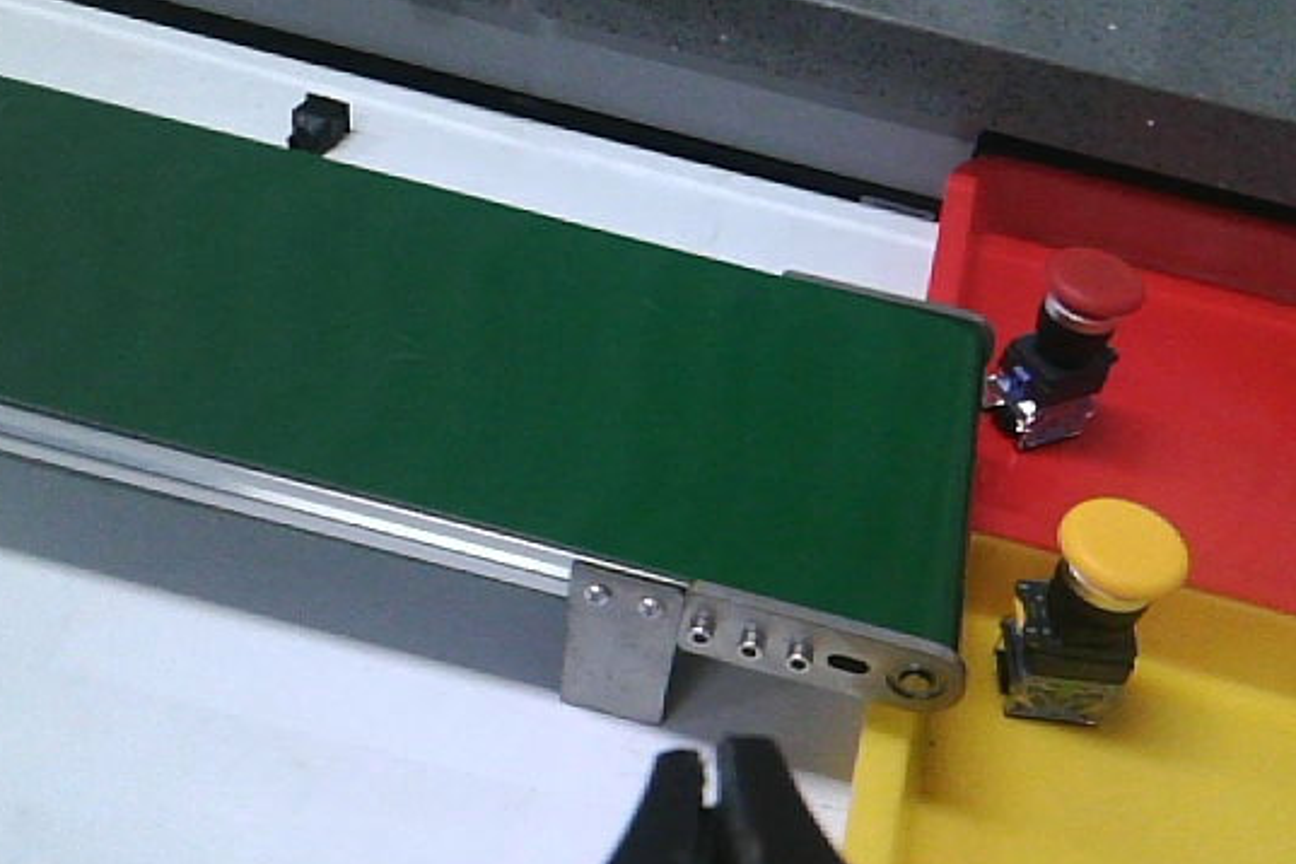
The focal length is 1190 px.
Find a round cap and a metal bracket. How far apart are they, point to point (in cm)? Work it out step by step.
Round cap: pixel (1128, 558), depth ≈ 34.6 cm
Metal bracket: pixel (623, 614), depth ≈ 34.1 cm
Gap across the image ≈ 14.7 cm
Depth gap = 34.6 - 34.1 = 0.5 cm
Distance = √(gap across the image² + depth gap²) = √(14.7² + 0.5²) = 14.7 cm
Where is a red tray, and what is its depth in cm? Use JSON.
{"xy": [1292, 406], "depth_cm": 53.2}
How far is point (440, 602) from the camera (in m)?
0.397
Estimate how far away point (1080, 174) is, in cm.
56.7
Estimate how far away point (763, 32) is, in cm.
54.1
